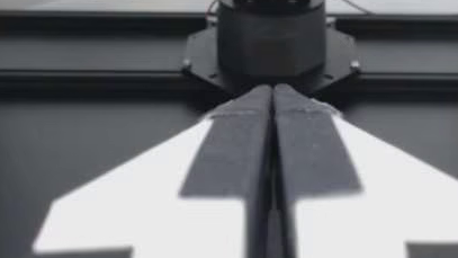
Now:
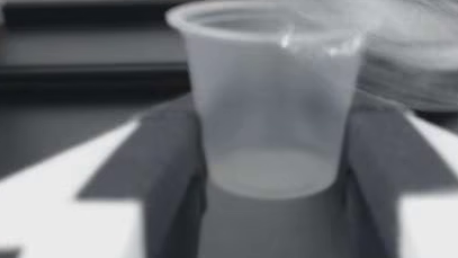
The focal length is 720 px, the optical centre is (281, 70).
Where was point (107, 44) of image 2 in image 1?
[68, 51]
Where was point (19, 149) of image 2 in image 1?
[15, 135]
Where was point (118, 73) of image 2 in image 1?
[84, 78]
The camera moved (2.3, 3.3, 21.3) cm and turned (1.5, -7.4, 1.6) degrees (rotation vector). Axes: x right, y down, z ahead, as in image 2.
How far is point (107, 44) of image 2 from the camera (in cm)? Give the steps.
Match in image 1: (68, 51)
Lens distortion: small
Corrected for the turn = (68, 51) rotated by (-1.5, 7.4, -1.6) degrees = (166, 75)
Disparity in x = 166 - 107 = 59 px
Pixels from centre = 166 - 281 = -115 px
Depth = (focal length · move right - pixels from centre · move ahead) / disparity = (720 · 2.3 - (-115) · 21.3) / 59 = (1656 - (-2449.5)) / 59 = 4105.5 / 59 = 69.6 cm
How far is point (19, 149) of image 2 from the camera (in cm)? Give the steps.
Match in image 1: (15, 135)
Lens distortion: small
Corrected for the turn = (15, 135) rotated by (-1.5, 7.4, -1.6) degrees = (118, 157)
Disparity in x = 118 - 19 = 99 px
Pixels from centre = 118 - 281 = -163 px
Depth = (focal length · move right - pixels from centre · move ahead) / disparity = (720 · 2.3 - (-163) · 21.3) / 99 = (1656 - (-3471.9)) / 99 = 5127.9 / 99 = 51.8 cm
